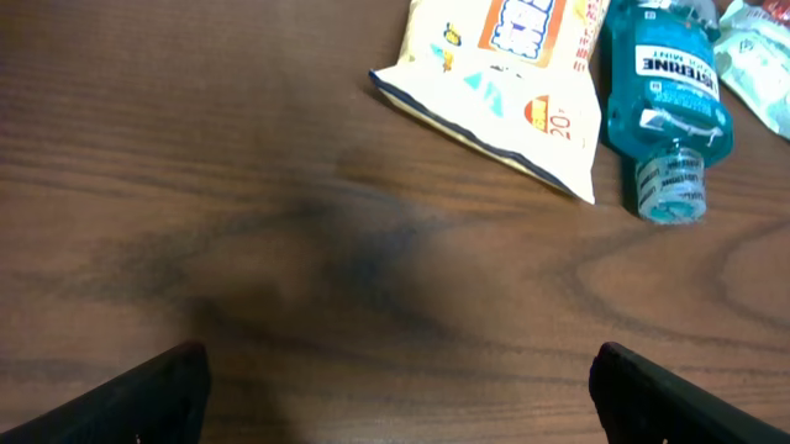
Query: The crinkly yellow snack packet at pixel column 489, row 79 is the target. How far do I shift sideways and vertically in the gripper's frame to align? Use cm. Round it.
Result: Right by 5 cm, then up by 5 cm.
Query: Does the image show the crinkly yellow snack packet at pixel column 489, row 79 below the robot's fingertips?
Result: No.
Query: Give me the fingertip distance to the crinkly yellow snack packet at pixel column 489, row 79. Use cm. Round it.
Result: ~16 cm.
